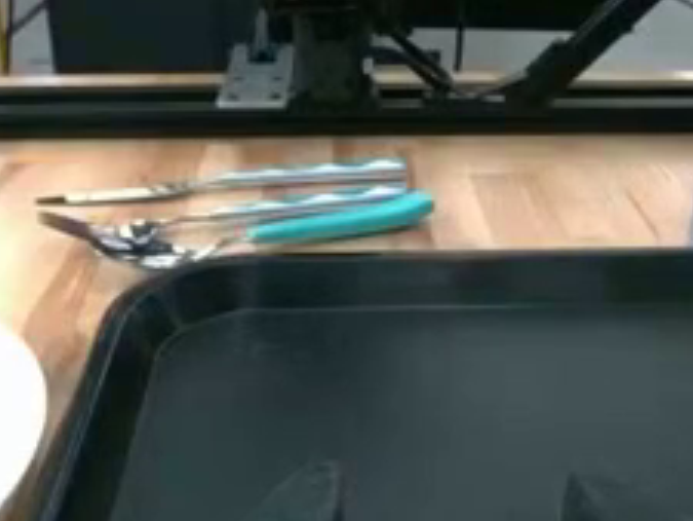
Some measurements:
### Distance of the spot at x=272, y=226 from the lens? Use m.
0.553 m or so.

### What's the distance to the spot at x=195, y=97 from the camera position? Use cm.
Depth: 75.8 cm.

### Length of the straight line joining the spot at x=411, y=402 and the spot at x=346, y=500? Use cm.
They're about 6.6 cm apart.

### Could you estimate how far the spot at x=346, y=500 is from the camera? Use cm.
Roughly 33.2 cm from the viewpoint.

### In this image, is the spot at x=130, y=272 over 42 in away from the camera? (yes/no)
no

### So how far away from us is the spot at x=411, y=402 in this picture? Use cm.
I'd estimate 38.8 cm.

